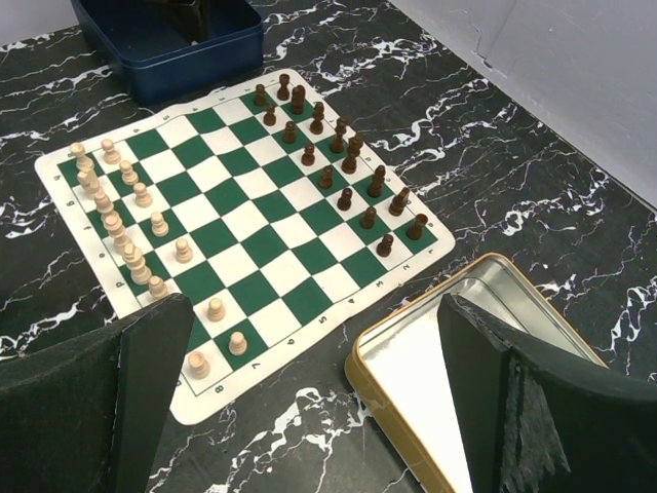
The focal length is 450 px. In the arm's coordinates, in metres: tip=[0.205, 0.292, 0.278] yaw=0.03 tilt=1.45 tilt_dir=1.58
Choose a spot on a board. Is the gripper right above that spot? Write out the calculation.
Board: pixel (294, 269)
Where the gripper would land: (285, 444)
Error right in the picture ~ 0.002 m
Error up in the picture ~ 0.162 m
Picture right, in the arm's axes = (cos(yaw), sin(yaw)) = (cos(0.03), sin(0.03)) = (1.000, 0.030)
Picture up, in the arm's axes = (-sin(yaw), cos(yaw)) = (-0.030, 1.000)
Move = error right * picture right + error up * picture up = 0.002 * (1.000, 0.030) + 0.162 * (-0.030, 1.000) = (-0.003, 0.162) m
Target = tip + move = (0.205, 0.292) + (-0.003, 0.162) = (0.202, 0.454) m
Distance to move = sqrt((-0.003)**2 + 0.162**2) = 0.162 m
Lined up (within 0.02 m)? 0.162 >= 0.02, so no
